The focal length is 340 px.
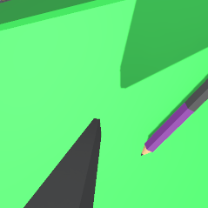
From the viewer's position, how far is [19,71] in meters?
0.157

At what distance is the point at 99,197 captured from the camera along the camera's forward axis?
0.715ft

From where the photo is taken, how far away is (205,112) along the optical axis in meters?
0.153

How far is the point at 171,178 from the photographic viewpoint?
193 millimetres

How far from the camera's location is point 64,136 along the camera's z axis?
0.600 feet

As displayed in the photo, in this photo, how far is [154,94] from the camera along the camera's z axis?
15.2 centimetres

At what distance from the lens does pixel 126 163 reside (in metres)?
0.190

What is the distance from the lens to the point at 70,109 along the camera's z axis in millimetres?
168
